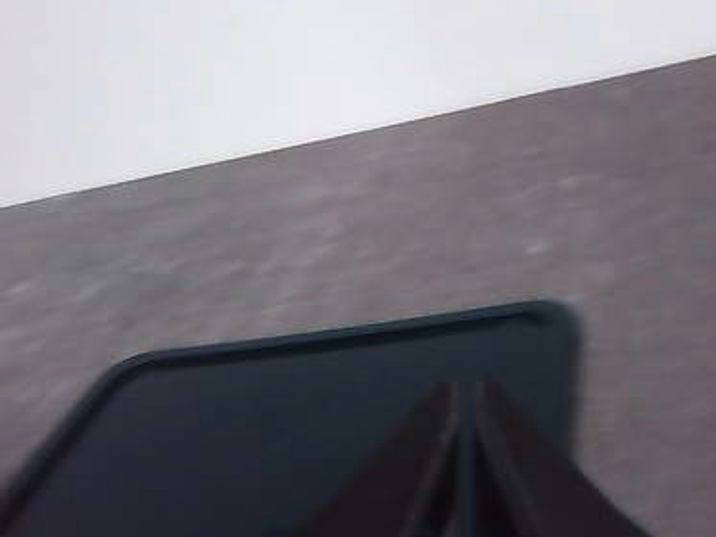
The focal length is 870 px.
### How far does the black tray seen at (275, 474) lie from the point of view of this shot? (in cm) Reply in plain English.
Looking through the camera, the black tray seen at (275, 474) is about 37.8 cm away.

### I'd like to know how much farther the spot at pixel (672, 133) is than the spot at pixel (701, 185) from where the camera is. (in cm) Reply in plain English.
Relative to the camera, the spot at pixel (672, 133) is deeper than the spot at pixel (701, 185) by 7.6 cm.

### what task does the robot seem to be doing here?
it's hard to say for sure, but the gripper seems to be reaching toward or hovering over something on the surface below.

### Depth of the spot at pixel (544, 451) from the viewer? (in cm) Reply in plain English.
The camera sees the spot at pixel (544, 451) at a depth of 9.7 cm.

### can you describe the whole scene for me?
a dark, flat tray with a raised rim sits on a mottled grayish-brown surface, with a plain white area behind it. the blurry tips of a gripper poke in from the bottom edge. nothing is visible in the part of the tray that's in view.

### Please estimate how far the black tray seen at (275, 474) lies from the spot at pixel (701, 185). (in cm) Reply in plain English.
The segment joining the black tray seen at (275, 474) and the spot at pixel (701, 185) has a length of 29.2 cm.

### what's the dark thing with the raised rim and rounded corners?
it looks like a shallow, empty tray.

